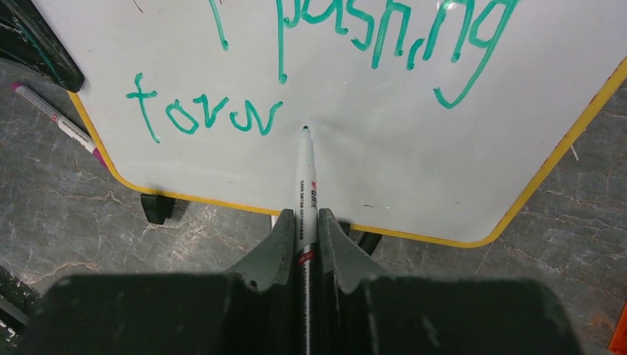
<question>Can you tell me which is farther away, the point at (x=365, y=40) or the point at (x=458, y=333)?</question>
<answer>the point at (x=365, y=40)</answer>
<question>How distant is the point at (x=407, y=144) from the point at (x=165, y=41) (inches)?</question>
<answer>5.8 inches</answer>
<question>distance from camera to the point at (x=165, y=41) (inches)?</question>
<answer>6.7 inches</answer>
